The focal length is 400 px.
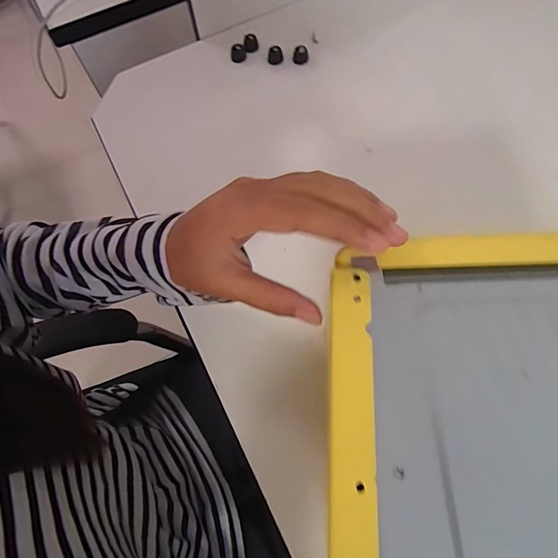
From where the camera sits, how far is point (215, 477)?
47.5 centimetres

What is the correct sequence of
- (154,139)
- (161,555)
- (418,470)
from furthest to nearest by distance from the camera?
(154,139) > (161,555) > (418,470)

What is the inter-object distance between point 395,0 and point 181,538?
669 millimetres

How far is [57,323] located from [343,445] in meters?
0.417

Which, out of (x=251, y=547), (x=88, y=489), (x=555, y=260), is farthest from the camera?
(x=251, y=547)

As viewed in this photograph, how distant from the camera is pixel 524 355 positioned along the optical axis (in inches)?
6.64

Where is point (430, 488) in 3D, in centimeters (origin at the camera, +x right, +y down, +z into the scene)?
(5.8, 8.0, 15.3)

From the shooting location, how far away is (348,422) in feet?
0.536

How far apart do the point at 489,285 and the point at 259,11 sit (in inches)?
19.33

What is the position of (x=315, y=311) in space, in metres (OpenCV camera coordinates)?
(0.018, 0.016, 0.197)

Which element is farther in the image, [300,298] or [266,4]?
[266,4]

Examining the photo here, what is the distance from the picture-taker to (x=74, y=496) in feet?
0.824

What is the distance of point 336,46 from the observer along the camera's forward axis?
1.553ft

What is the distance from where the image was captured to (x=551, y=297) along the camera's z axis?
178mm

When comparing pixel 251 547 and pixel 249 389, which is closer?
pixel 249 389

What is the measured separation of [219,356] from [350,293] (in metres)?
0.175

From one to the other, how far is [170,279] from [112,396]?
14.44 inches

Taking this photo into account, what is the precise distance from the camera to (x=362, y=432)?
0.161 m

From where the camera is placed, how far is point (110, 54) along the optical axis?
596mm

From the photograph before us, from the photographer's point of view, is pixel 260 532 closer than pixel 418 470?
No

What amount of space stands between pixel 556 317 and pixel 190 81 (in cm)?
48.0

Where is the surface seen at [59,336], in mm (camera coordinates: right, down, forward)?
(-256, 67, 465)

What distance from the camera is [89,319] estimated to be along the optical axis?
0.484 metres
